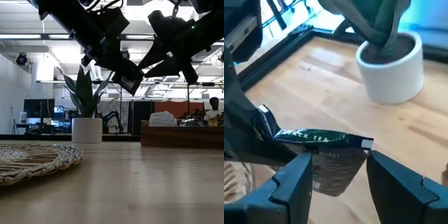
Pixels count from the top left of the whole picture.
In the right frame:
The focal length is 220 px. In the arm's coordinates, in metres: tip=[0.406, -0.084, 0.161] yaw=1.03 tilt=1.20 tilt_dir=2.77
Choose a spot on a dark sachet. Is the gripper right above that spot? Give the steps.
Dark sachet: pixel (328, 167)
Where the gripper would land: (344, 158)
Offset right in the picture ≈ -0.011 m
Offset up in the picture ≈ 0.004 m
Picture right, in the arm's axes = (cos(yaw), sin(yaw)) = (cos(1.03), sin(1.03)) = (0.515, 0.857)
Picture up, in the arm's axes = (-sin(yaw), cos(yaw)) = (-0.857, 0.515)
Move = offset right * picture right + offset up * picture up = -0.011 * (0.515, 0.857) + 0.004 * (-0.857, 0.515) = (-0.009, -0.007) m
Goal = tip + move = (0.406, -0.084) + (-0.009, -0.007) = (0.397, -0.091) m
Distance to move = sqrt((-0.009)^2 + (-0.007)^2) = 0.011 m
Lined up (within 0.02 m)? 0.011 < 0.02, so yes
